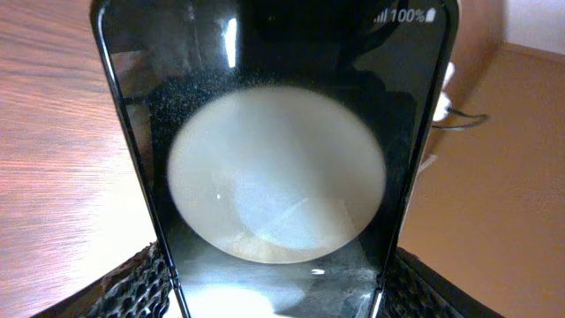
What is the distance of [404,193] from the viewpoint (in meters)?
0.080

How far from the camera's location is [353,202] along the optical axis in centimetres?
8.1

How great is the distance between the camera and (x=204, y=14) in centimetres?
6.1

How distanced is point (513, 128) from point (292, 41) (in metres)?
0.937

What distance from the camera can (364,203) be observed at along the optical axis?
8.2cm

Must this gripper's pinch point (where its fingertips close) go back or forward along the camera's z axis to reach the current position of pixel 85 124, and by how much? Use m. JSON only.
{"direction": "forward", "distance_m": 0.101}

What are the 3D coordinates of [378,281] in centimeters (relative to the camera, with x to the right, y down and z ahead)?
(3.2, 4.1, 9.6)

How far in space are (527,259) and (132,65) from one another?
95.3cm

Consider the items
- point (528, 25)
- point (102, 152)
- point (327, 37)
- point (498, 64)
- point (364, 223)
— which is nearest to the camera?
point (327, 37)

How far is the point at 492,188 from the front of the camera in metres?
0.777

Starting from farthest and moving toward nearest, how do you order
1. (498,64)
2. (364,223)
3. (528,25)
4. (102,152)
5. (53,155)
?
(498,64) → (528,25) → (102,152) → (53,155) → (364,223)

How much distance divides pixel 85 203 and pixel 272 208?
21.1 cm

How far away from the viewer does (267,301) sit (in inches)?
4.00

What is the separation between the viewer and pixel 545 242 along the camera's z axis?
2.267ft

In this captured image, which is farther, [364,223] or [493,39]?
[493,39]

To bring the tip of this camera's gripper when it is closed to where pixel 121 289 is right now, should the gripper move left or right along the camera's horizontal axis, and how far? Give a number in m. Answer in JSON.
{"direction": "left", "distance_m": 0.036}

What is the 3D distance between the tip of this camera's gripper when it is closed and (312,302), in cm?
2.2

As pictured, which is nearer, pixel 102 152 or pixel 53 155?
pixel 53 155

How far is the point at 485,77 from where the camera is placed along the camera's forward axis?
82.7 cm

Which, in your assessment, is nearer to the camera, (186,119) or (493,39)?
(186,119)

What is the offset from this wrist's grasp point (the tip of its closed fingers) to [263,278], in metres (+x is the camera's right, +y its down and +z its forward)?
(-0.006, 0.006, 0.001)

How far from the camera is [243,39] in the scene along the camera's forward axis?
0.209ft

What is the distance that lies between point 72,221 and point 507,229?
92.6 cm

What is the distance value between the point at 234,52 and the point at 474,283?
965mm

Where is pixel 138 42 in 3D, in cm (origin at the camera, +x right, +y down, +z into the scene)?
(-3.2, -2.6, 6.3)

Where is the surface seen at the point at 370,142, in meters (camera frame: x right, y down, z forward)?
(0.022, -0.004, 0.074)

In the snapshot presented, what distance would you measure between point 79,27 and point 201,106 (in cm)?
15.6
